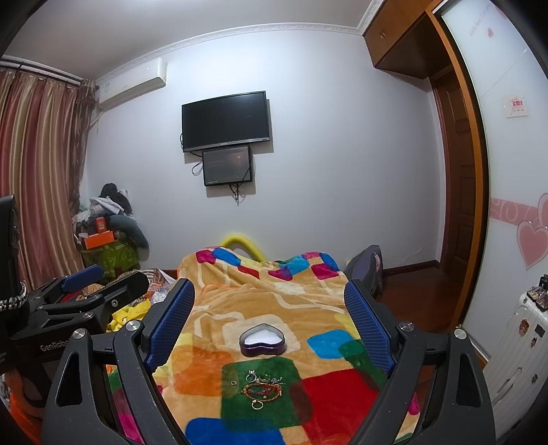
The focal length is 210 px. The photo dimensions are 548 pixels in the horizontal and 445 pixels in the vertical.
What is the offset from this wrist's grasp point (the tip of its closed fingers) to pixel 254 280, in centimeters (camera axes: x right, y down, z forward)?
(-5.3, 18.7, 72.1)

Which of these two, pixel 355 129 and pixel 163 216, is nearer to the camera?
pixel 355 129

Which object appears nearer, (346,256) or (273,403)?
(273,403)

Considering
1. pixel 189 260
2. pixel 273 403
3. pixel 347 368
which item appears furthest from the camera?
pixel 189 260

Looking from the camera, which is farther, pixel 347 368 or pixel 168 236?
pixel 168 236

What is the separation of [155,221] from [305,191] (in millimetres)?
1380

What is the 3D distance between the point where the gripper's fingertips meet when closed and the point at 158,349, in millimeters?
76

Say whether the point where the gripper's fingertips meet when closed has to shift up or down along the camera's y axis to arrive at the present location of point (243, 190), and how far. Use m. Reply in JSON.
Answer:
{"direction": "up", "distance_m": 0.327}

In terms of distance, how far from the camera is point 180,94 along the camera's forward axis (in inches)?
60.98

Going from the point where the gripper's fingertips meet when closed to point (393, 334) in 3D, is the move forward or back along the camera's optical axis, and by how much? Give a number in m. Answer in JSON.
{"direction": "back", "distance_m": 0.053}

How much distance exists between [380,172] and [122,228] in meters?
2.33

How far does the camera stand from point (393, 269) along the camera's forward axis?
179.5cm

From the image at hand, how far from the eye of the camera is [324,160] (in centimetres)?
162.6

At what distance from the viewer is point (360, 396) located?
0.808 ft

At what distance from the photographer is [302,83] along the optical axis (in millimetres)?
1494

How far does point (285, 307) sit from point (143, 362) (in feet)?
1.82

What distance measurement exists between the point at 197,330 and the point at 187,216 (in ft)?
4.68

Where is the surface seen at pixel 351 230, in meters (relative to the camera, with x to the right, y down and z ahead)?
(0.731, 0.035, 1.732)

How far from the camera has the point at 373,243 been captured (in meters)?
1.75

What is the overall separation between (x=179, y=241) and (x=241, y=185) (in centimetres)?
76.1

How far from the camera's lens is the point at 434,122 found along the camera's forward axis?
4.802 feet

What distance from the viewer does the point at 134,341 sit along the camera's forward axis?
71mm

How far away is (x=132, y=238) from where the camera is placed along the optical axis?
1.68m

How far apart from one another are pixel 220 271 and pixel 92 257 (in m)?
1.44

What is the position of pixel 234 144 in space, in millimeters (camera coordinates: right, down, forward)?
(-255, -648, 1580)

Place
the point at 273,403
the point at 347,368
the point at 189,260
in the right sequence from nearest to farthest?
the point at 273,403
the point at 347,368
the point at 189,260

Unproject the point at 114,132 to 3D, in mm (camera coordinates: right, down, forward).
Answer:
(-1595, -986, 1628)
